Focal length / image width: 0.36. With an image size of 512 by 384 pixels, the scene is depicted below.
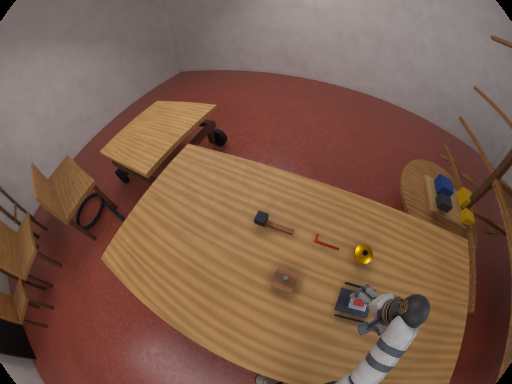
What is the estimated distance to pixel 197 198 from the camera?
940 millimetres

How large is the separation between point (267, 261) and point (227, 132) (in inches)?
85.25

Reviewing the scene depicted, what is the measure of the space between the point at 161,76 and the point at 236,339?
6.095m

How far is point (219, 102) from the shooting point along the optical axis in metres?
3.111

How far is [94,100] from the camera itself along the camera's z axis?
9.019ft

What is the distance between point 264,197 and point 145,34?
556.9cm

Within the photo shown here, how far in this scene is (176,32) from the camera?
3.657 metres

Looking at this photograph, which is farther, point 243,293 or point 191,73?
point 191,73

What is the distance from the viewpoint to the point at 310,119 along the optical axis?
103.26 inches

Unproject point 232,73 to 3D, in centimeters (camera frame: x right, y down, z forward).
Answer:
(-61.0, -307.4, 410.4)

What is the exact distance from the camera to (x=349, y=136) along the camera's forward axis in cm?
236.5

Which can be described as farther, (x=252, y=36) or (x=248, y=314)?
(x=252, y=36)

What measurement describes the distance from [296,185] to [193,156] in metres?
0.668

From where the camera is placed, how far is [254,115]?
2745 millimetres

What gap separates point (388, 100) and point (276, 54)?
9.207 ft

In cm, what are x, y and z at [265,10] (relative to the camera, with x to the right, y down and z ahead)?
(20.6, -394.4, 264.3)

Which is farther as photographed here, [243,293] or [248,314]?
[243,293]

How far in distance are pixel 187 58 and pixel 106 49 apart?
2.567 meters

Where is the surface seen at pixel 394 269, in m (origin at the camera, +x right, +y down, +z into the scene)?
(0.645, 0.361, 0.641)

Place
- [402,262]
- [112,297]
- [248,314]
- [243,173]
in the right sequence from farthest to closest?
1. [112,297]
2. [243,173]
3. [402,262]
4. [248,314]

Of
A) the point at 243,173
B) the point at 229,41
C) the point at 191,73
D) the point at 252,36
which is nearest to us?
the point at 243,173

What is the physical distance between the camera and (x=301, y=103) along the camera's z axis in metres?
2.933

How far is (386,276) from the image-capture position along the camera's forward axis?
631mm
